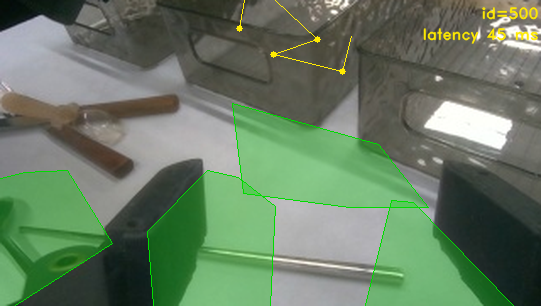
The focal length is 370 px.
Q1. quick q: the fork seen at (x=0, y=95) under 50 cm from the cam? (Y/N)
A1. Y

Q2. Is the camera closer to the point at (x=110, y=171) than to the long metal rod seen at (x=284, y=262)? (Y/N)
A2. N

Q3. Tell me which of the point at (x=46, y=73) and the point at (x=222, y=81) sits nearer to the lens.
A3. The point at (x=222, y=81)

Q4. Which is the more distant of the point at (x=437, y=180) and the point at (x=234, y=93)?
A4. The point at (x=234, y=93)

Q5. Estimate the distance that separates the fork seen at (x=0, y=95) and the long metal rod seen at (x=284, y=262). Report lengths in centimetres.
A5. ~31.4 cm

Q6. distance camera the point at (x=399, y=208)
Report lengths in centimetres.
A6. ~21.9 cm

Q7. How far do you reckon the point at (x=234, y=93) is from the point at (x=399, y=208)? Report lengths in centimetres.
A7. ~16.7 cm

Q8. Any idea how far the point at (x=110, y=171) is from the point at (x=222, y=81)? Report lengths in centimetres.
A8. ~11.4 cm

